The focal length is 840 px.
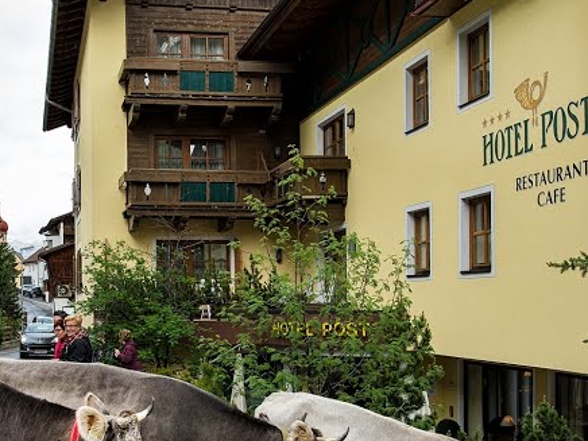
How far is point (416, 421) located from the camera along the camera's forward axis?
907 centimetres

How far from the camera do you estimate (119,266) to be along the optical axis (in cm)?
1876

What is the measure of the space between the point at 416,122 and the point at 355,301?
321 inches

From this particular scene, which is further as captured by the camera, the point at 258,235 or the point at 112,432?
the point at 258,235

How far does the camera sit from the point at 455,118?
15.7 metres

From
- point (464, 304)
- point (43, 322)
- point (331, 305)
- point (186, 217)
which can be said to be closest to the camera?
point (331, 305)

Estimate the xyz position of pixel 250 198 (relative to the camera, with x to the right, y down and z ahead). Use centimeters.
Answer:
(-55, -26, 1034)

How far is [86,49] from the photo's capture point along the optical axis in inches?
972

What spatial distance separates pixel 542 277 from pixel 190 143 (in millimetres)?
13457

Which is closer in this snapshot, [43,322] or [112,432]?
[112,432]

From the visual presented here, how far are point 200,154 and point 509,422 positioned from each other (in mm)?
12245

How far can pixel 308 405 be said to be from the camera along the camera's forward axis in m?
6.69

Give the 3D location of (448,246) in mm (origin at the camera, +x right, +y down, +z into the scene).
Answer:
(2715, 484, 15799)

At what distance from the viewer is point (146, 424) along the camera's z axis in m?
5.36

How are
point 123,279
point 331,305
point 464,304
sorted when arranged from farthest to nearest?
1. point 123,279
2. point 464,304
3. point 331,305

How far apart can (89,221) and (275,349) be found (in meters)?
16.0

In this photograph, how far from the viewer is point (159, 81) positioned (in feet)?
75.3

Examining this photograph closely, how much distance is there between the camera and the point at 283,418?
6.70 metres

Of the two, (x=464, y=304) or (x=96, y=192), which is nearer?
(x=464, y=304)

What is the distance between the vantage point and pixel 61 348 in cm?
1279

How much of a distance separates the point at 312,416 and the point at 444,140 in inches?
403

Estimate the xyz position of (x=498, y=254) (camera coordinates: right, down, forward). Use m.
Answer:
(3.23, 0.57, 14.27)

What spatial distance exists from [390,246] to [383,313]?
841 centimetres
